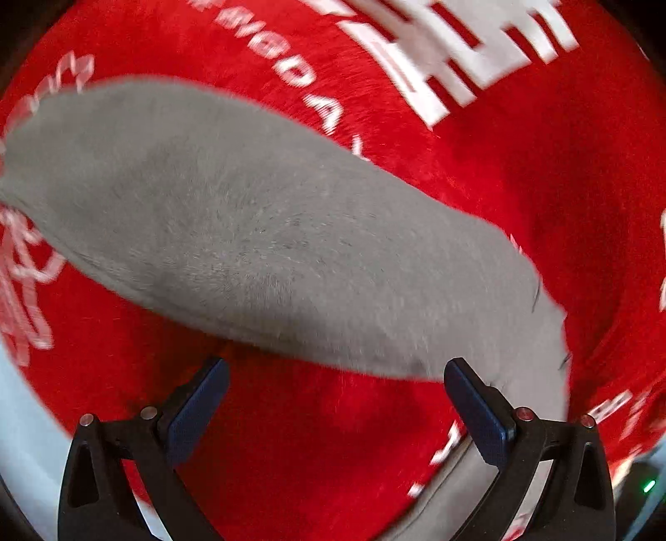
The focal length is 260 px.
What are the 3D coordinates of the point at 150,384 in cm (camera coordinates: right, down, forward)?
(-8.3, 4.6, 8.7)

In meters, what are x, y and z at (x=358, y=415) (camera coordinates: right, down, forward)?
(0.012, 0.065, 0.115)

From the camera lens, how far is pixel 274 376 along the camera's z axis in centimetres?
10.7

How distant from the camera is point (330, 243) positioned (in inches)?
4.95

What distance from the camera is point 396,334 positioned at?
0.13 meters

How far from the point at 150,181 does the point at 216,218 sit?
0.04 metres

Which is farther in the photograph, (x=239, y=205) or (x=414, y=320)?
(x=414, y=320)

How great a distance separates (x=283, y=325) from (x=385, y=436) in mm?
81

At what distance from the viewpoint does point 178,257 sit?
0.303 feet

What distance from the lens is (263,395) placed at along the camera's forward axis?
0.338ft

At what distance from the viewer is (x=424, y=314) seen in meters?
0.14

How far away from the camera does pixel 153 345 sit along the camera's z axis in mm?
89

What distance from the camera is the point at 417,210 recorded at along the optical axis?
0.16 m

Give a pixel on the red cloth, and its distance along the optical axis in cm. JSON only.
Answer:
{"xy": [520, 175], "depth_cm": 22.1}

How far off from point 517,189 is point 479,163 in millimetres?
59

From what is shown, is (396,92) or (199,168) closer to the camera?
(199,168)

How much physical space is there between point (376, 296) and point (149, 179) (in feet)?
0.41

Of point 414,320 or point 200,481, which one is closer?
point 200,481
